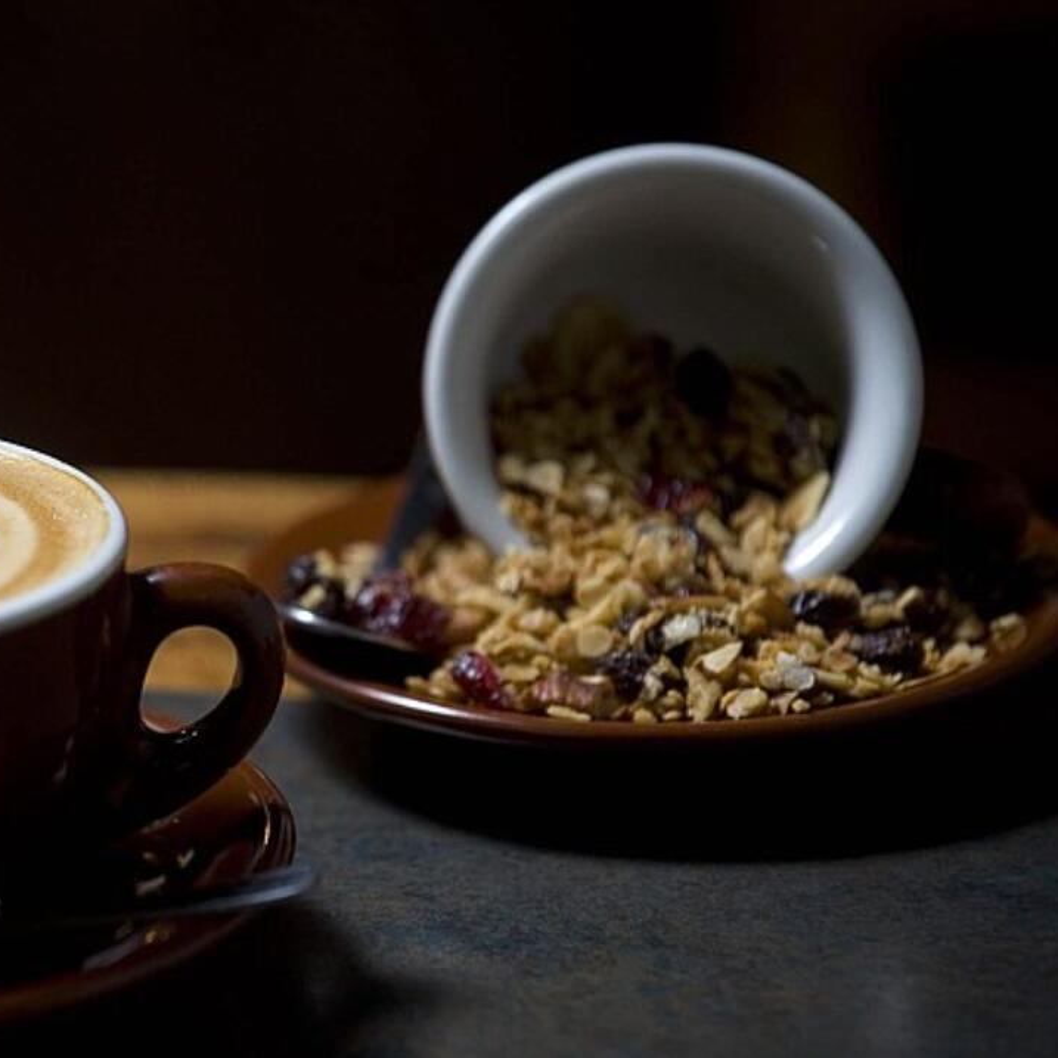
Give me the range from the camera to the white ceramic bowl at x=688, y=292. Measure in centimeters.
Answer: roughly 65.7 cm
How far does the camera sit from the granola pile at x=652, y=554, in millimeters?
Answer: roughly 604 mm
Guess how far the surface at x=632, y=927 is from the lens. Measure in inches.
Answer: roughly 20.6 in
